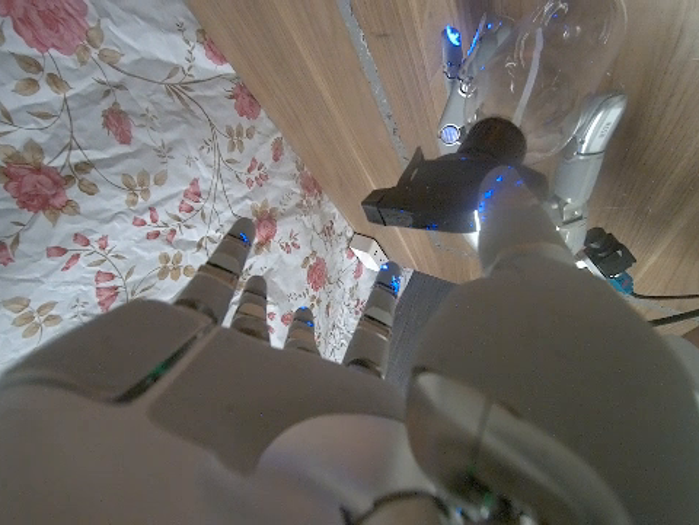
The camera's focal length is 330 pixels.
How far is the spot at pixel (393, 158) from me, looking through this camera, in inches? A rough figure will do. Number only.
22

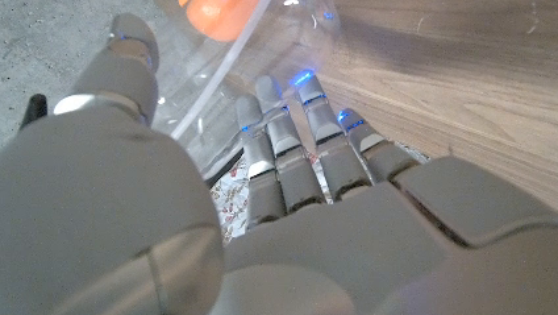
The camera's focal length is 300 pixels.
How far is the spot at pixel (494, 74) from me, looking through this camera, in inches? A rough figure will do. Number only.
6

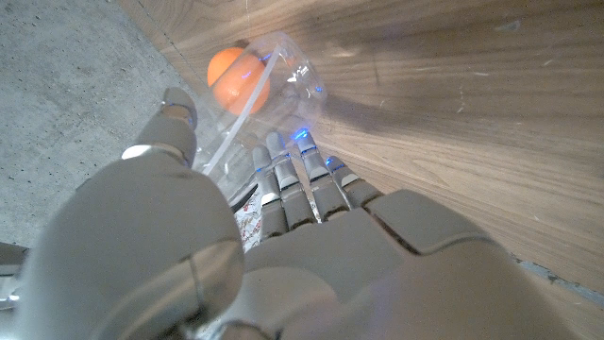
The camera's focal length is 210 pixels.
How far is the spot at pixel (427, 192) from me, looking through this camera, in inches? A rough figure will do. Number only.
9

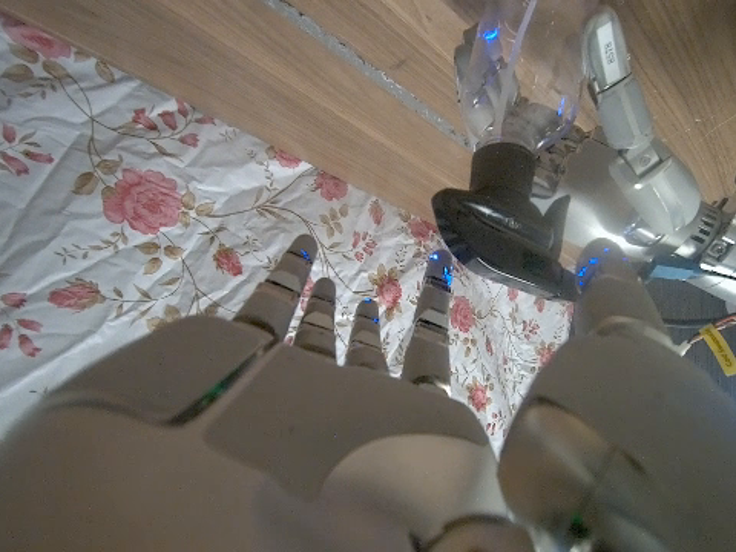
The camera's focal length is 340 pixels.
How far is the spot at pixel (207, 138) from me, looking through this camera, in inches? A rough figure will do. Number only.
21

